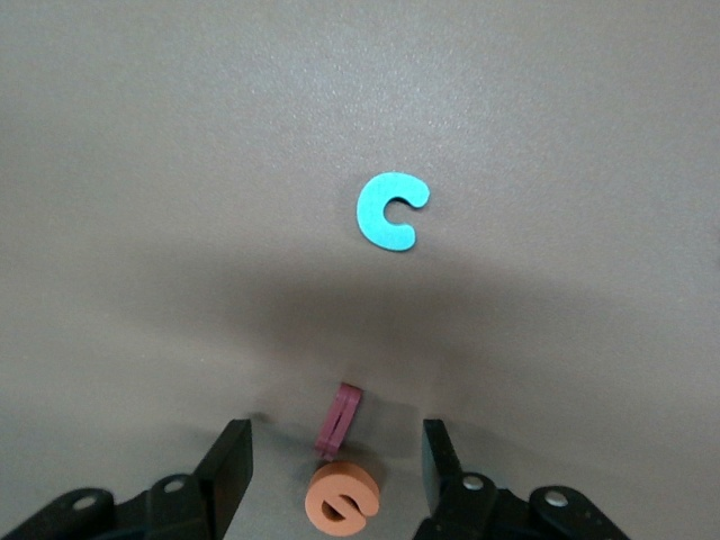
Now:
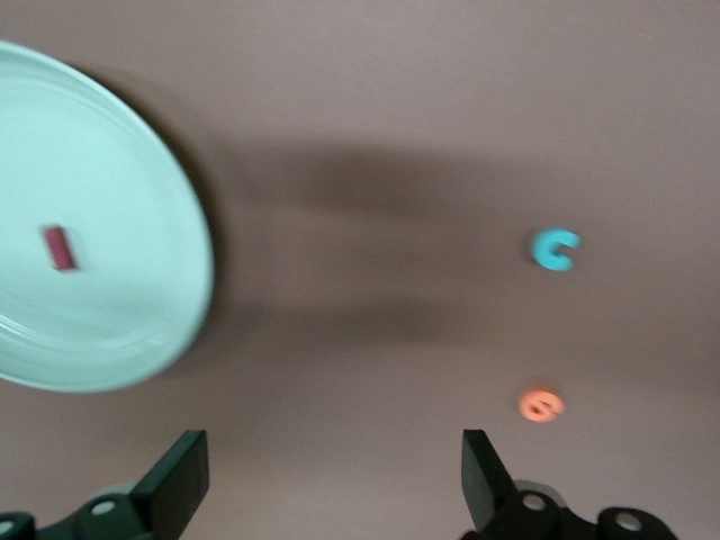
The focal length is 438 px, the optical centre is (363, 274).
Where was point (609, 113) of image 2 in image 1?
out of view
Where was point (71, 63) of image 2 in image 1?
out of view
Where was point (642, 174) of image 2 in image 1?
[554, 103]
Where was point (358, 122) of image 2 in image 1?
out of view
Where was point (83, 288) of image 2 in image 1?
out of view
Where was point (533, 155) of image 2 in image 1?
[365, 35]
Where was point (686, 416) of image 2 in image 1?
out of view
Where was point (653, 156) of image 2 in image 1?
[572, 72]
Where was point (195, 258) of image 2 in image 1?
out of view
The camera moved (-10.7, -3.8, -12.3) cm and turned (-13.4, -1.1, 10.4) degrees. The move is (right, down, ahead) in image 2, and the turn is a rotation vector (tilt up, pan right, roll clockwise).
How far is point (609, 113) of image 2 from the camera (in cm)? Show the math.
Match in image 1: out of view, so can't triangulate
Depth by eye ≈ 23.0 cm
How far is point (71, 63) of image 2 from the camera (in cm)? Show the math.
Match in image 1: out of view, so can't triangulate
Depth by eye ≈ 22.5 cm
